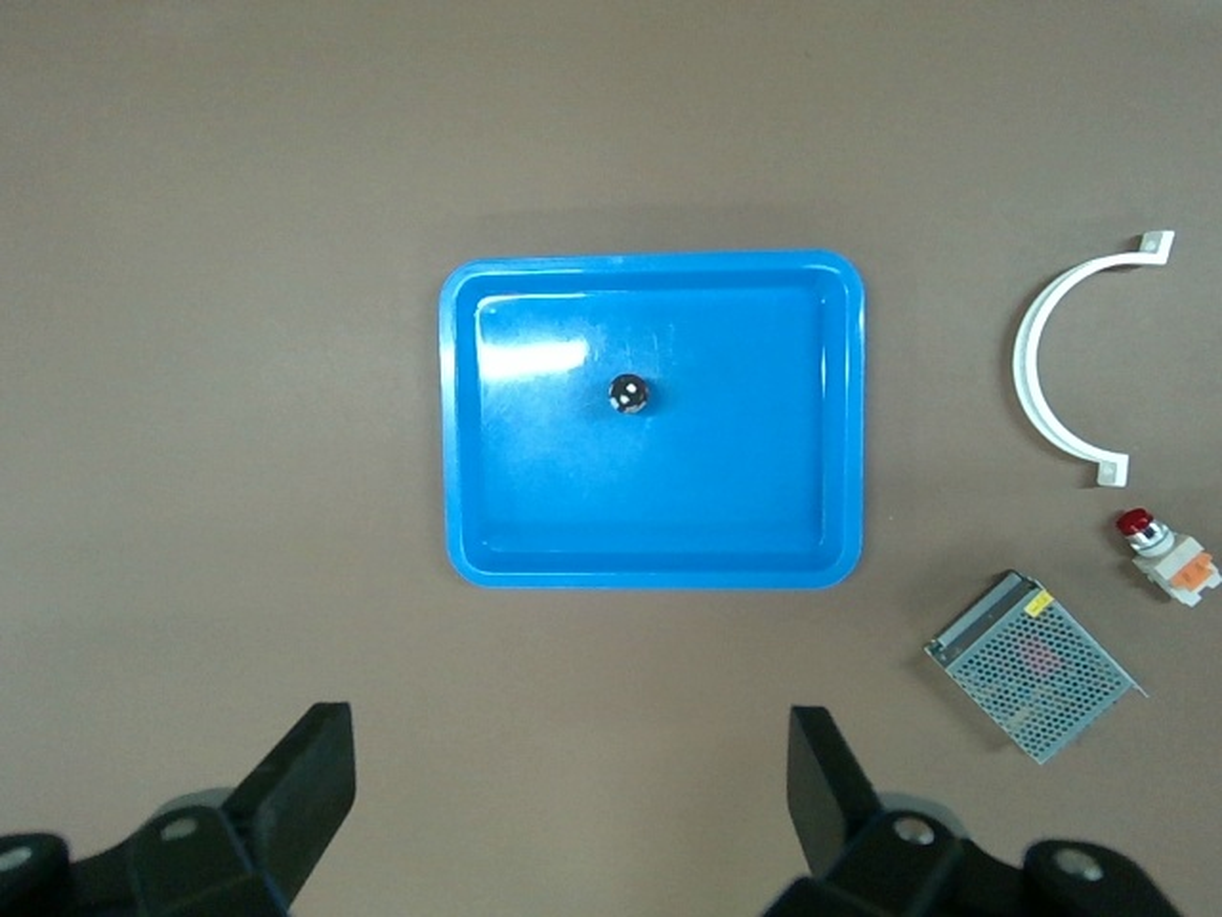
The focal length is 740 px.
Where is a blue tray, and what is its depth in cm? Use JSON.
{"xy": [650, 266], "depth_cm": 57.5}
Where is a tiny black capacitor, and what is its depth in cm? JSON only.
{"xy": [627, 394], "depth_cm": 56.4}
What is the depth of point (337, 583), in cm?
64.1
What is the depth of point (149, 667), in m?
0.66
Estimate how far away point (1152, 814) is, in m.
0.61
